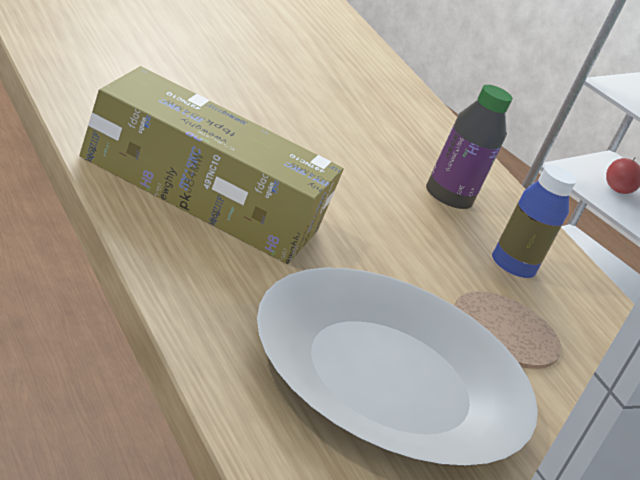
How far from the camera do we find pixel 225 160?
98.1 centimetres

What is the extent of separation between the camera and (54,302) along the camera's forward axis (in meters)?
2.397

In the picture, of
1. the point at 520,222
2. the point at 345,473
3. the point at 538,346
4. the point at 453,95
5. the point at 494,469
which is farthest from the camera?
the point at 453,95

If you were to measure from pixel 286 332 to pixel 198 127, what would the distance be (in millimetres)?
200

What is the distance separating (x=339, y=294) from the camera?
965mm

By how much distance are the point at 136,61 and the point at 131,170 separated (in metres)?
0.235

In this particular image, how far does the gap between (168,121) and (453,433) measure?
332 mm

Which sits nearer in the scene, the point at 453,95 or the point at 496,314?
the point at 496,314

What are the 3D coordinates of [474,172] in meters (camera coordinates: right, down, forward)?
(0.145, -0.063, 1.174)

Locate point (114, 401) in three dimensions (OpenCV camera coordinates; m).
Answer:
(-0.364, 0.286, 2.220)

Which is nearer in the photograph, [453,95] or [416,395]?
[416,395]

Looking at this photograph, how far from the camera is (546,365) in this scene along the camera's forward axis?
1.005 m

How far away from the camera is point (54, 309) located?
2.379 meters

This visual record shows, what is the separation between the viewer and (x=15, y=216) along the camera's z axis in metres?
2.593

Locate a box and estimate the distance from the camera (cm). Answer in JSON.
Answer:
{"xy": [210, 162], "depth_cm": 98.6}

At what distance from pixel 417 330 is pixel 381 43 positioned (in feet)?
1.994

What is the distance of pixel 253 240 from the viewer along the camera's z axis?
3.283 feet

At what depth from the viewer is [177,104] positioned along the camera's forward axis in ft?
3.348
